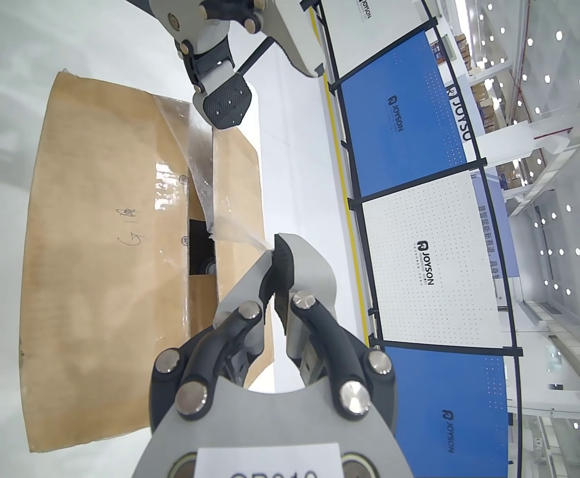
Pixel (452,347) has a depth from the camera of 179.3 centimetres.
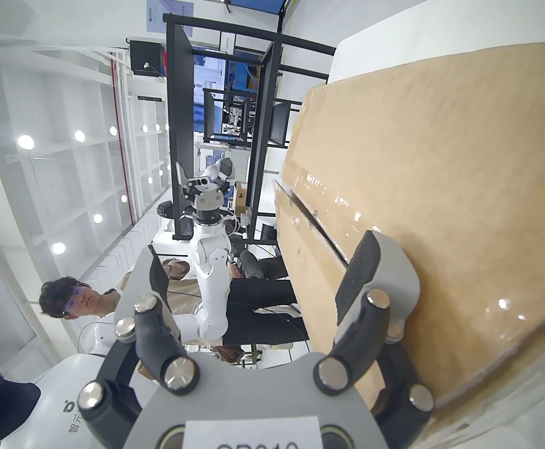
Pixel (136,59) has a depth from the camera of 262.8 centimetres.
